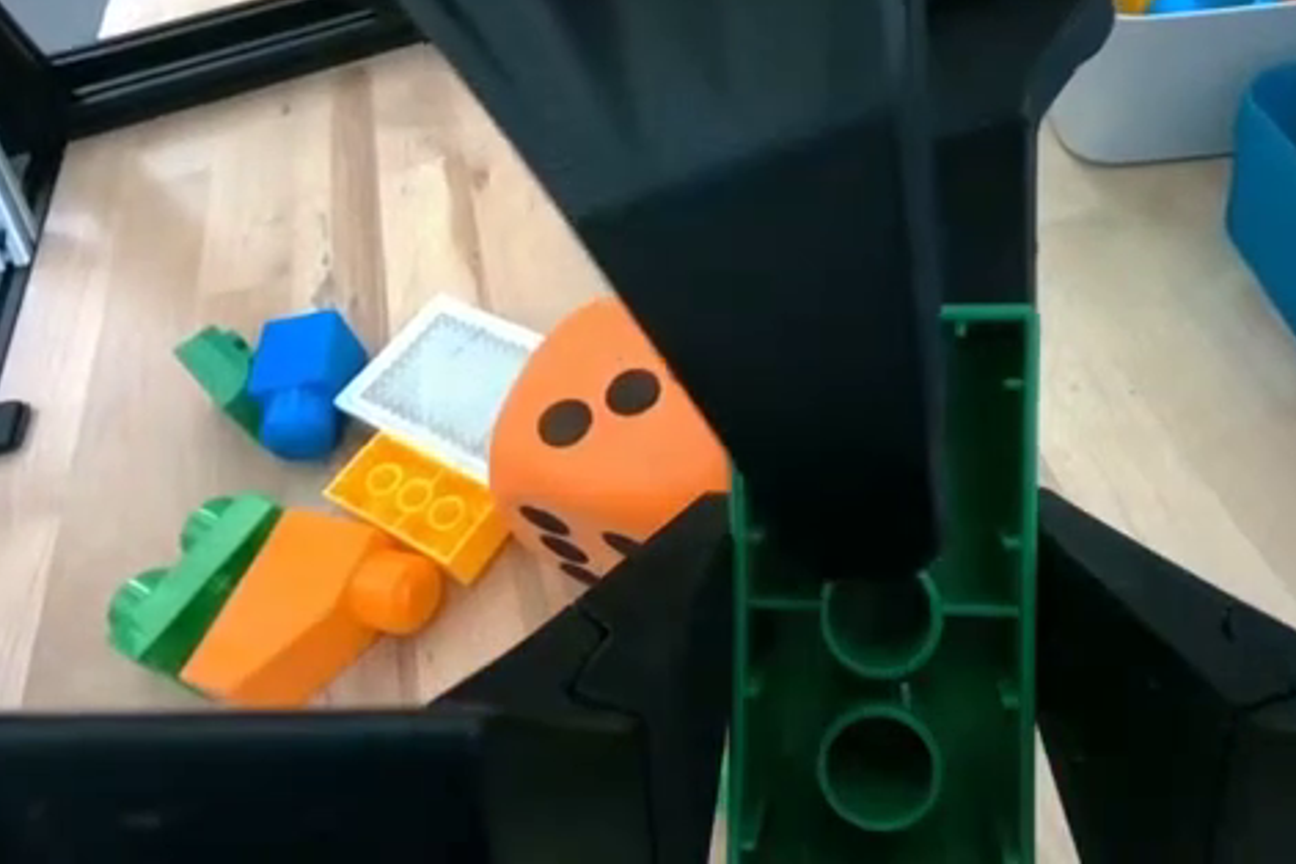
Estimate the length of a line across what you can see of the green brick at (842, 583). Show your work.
Actual size ≈ 2.9 cm
Edge pixels: (737, 583), (1034, 585)
Size in the image = √((1034 − 737)² + (585 − 583)²) = 297 px
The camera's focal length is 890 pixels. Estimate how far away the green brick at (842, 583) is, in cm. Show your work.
Distance = focal length × actual size ÷ size in the image = 890 × 2.9 ÷ 297 = 8.7 cm
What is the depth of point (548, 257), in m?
0.422
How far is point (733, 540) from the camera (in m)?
0.089
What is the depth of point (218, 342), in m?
0.362
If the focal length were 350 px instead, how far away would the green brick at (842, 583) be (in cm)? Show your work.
Distance = focal length × actual size ÷ size in the image = 350 × 2.9 ÷ 297 = 3.4 cm
